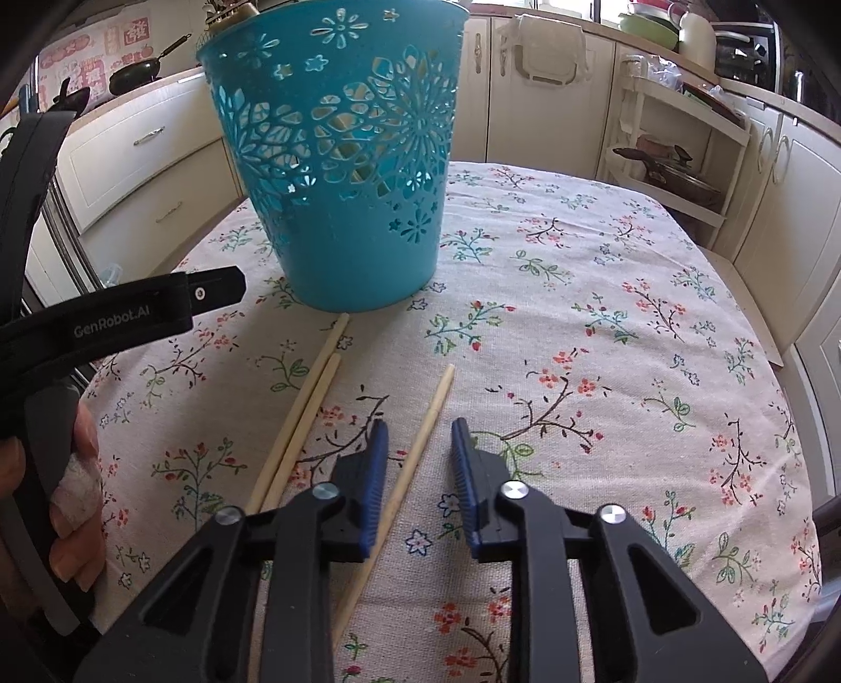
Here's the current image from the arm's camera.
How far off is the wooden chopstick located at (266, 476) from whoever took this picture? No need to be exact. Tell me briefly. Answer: It's roughly 116 mm from the lens.
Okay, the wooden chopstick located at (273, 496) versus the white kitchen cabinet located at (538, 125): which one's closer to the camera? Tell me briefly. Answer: Looks like the wooden chopstick.
